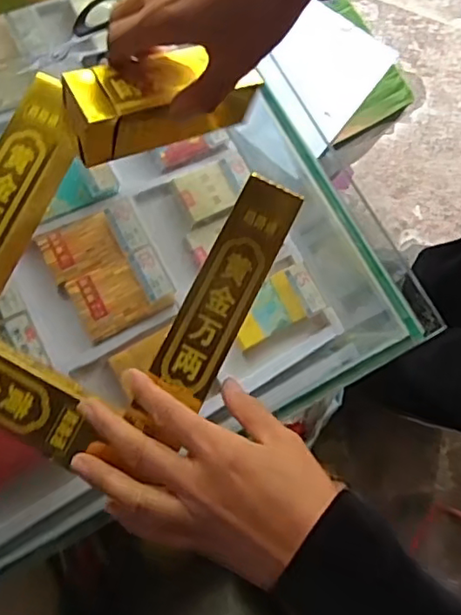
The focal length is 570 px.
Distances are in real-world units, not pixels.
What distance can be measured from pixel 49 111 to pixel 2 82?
0.230 meters

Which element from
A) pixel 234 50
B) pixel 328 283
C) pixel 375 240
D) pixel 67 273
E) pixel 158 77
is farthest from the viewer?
pixel 375 240

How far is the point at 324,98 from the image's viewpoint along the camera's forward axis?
2.253 feet

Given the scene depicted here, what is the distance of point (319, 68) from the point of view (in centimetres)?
67.7

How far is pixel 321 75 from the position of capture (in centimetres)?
68.0

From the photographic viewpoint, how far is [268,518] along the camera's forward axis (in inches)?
13.25

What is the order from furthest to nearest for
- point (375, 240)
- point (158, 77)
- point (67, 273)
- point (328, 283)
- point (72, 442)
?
1. point (375, 240)
2. point (328, 283)
3. point (67, 273)
4. point (72, 442)
5. point (158, 77)

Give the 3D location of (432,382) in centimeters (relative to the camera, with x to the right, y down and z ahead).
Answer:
(25.9, 9.0, 78.9)

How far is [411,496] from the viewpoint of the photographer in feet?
4.164

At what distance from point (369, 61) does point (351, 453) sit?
2.725 feet

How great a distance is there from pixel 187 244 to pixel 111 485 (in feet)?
1.009

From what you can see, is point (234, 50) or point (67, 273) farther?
point (67, 273)

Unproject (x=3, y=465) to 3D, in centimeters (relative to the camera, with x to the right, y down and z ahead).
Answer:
(-19.3, 13.0, 50.8)

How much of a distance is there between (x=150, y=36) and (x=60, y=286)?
32.4 cm

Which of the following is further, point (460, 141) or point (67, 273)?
point (460, 141)

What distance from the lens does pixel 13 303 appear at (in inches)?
20.78

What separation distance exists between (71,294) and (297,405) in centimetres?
25.3

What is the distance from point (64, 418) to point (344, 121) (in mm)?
495

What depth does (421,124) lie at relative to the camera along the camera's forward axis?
131.7 centimetres

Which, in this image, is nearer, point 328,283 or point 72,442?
point 72,442

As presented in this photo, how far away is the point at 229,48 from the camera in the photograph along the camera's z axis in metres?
0.296

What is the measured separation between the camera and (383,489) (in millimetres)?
1263

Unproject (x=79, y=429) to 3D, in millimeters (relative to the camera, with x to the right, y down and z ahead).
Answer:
(-100, 77, 393)
